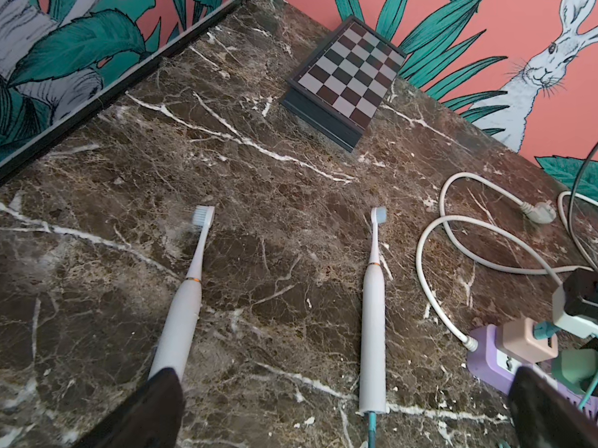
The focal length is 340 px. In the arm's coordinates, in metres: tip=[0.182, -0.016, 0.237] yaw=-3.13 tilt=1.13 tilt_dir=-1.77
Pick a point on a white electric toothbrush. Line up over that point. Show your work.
White electric toothbrush: pixel (186, 301)
Spot straight below the gripper: (226, 426)
Error right in the image ≈ -0.050 m
Error up in the image ≈ 0.081 m
Image right, in the arm's axes = (cos(yaw), sin(yaw)) = (cos(-3.13), sin(-3.13)) = (-1.000, -0.012)
Image up, in the arm's axes = (-sin(yaw), cos(yaw)) = (0.012, -1.000)
Move = error right * image right + error up * image up = -0.050 * (-1.000, -0.012) + 0.081 * (0.012, -1.000) = (0.051, -0.080) m
Goal = tip + move = (0.182, -0.016) + (0.051, -0.080) = (0.233, -0.096) m
Length of the move = sqrt(0.051^2 + (-0.080)^2) = 0.095 m
Lined up to begin with (within 0.02 m)? 0.095 >= 0.02, so no
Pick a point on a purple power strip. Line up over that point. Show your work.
Purple power strip: pixel (486, 370)
Spot straight below the gripper: (226, 426)
Error right in the image ≈ 0.257 m
Error up in the image ≈ 0.049 m
Image right, in the arm's axes = (cos(yaw), sin(yaw)) = (cos(-3.13), sin(-3.13)) = (-1.000, -0.012)
Image up, in the arm's axes = (-sin(yaw), cos(yaw)) = (0.012, -1.000)
Move = error right * image right + error up * image up = 0.257 * (-1.000, -0.012) + 0.049 * (0.012, -1.000) = (-0.256, -0.052) m
Goal = tip + move = (0.182, -0.016) + (-0.256, -0.052) = (-0.074, -0.068) m
Length of the move = sqrt((-0.256)^2 + (-0.052)^2) = 0.261 m
Lined up to begin with (within 0.02 m)? 0.261 >= 0.02, so no
